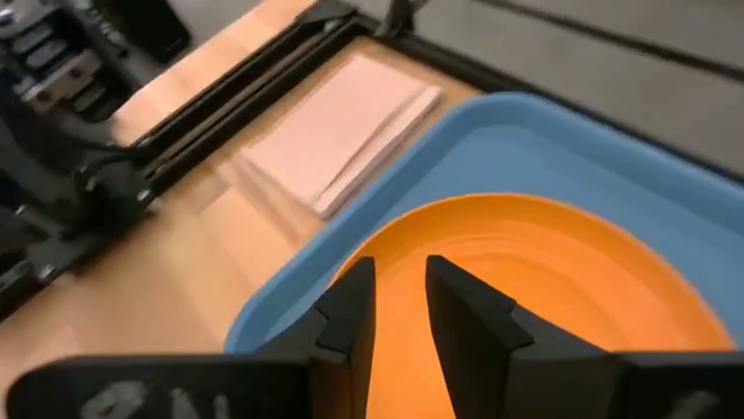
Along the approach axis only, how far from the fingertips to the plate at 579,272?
About 0.127m.
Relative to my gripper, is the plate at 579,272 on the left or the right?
Right.
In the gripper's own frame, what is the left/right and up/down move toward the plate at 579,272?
Right: 0.131m / down: 0.074m.
